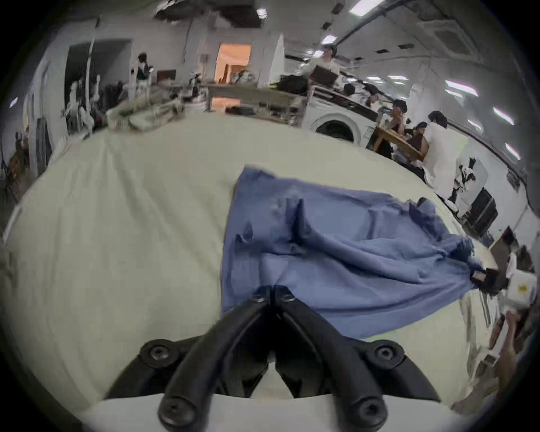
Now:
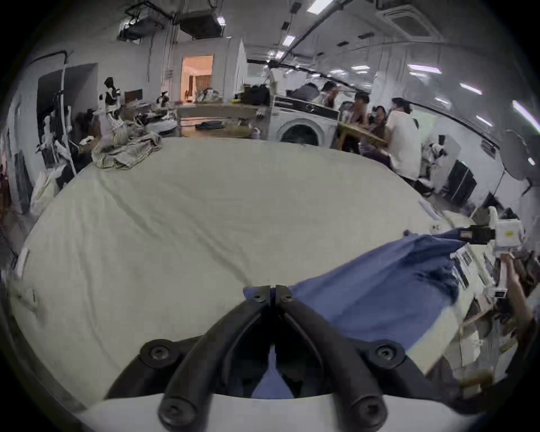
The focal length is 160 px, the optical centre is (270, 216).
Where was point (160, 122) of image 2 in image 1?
[190, 104]
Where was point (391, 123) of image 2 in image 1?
[429, 136]
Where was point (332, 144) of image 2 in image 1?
[368, 145]
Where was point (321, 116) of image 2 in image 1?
[359, 115]
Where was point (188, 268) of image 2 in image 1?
[172, 262]
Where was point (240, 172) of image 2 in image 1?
[270, 150]
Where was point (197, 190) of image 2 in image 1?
[213, 159]
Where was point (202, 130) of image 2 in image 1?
[232, 113]
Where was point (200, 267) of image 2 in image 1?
[191, 265]
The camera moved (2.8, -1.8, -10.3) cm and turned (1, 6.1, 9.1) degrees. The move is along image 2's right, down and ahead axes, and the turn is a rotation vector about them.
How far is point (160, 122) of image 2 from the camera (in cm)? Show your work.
Match in image 1: (190, 104)
Lens distortion: too large to triangulate
Estimated depth ≈ 253.6 cm
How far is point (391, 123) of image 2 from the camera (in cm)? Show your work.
Match in image 1: (429, 136)
Lens distortion: too large to triangulate
Estimated depth ≈ 106.0 cm
